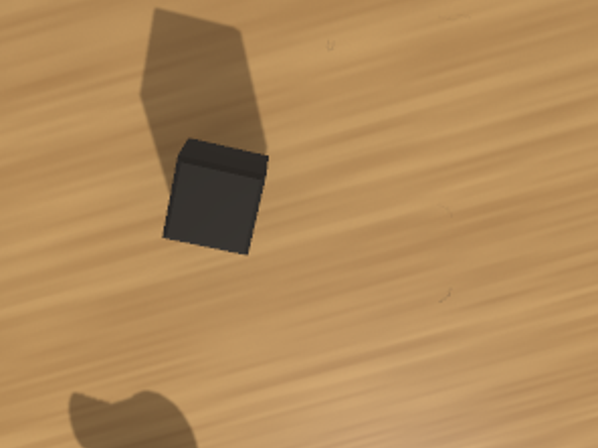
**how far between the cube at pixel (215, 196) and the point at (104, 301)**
0.057 m

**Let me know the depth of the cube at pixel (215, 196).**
0.179 m

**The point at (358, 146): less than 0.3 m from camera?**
yes

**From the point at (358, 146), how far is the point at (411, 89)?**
0.021 m

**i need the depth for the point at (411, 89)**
0.192 m

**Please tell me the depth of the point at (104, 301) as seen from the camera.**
0.212 m

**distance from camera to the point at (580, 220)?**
0.205 m

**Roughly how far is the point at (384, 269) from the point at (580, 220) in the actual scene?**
0.059 m

